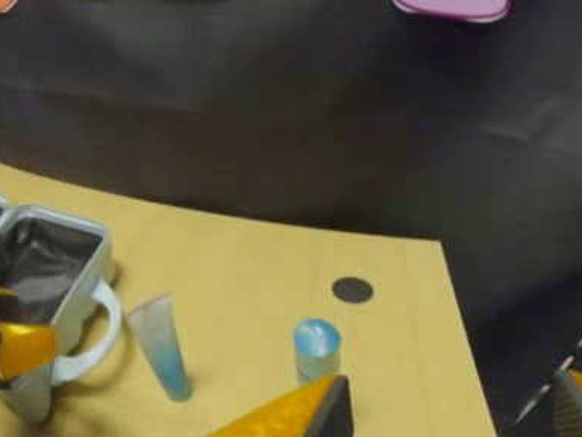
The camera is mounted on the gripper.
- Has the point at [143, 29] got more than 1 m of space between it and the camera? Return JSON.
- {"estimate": false}
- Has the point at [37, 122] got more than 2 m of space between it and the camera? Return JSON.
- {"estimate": false}
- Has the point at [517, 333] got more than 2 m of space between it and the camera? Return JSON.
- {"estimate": false}
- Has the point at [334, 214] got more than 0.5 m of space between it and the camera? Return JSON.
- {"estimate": true}
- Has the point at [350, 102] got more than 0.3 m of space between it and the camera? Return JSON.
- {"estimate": true}
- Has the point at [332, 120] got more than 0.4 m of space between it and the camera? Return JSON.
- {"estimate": true}
